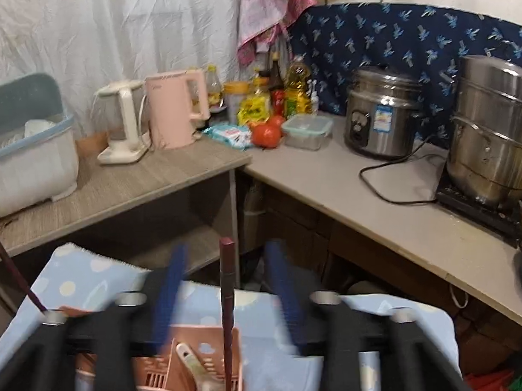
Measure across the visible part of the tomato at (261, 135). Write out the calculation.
Real size ≈ 9.5 cm
Endpoints: (251, 135), (281, 135)
Size in the image = 281 − 251 = 30 px
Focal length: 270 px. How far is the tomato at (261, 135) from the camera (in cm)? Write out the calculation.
Depth = focal length × real size ÷ size in the image = 270 × 9.5 ÷ 30 = 85.5 cm
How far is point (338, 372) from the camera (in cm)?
4.7
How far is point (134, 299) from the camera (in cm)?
7.6
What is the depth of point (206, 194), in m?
0.943
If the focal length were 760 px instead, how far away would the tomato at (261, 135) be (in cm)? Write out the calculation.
Depth = focal length × real size ÷ size in the image = 760 × 9.5 ÷ 30 = 240.7 cm
